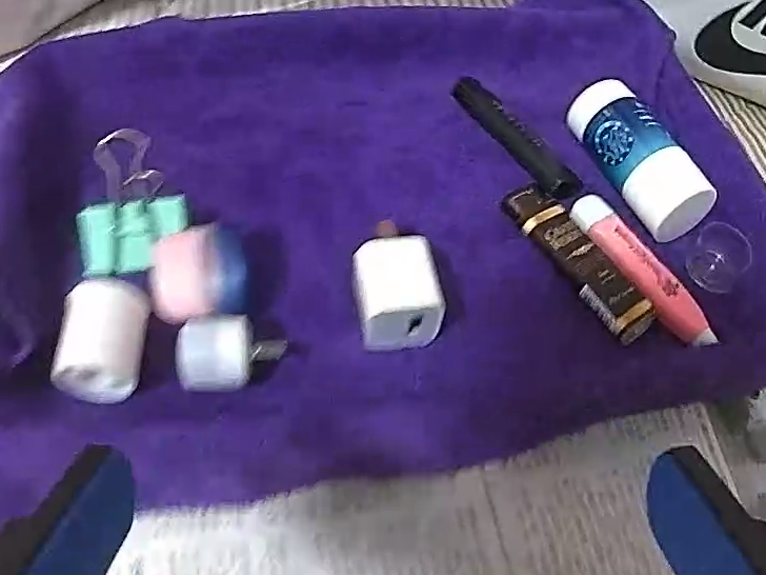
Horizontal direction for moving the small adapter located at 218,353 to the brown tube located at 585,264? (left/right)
Right
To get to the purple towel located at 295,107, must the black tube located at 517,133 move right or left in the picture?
Left
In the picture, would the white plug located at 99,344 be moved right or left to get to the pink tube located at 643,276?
Right
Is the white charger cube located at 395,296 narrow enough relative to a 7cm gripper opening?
Yes
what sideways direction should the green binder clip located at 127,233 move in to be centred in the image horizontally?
Right
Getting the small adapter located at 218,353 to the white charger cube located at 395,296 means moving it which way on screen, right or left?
Right
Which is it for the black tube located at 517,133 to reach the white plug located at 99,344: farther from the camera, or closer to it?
Closer
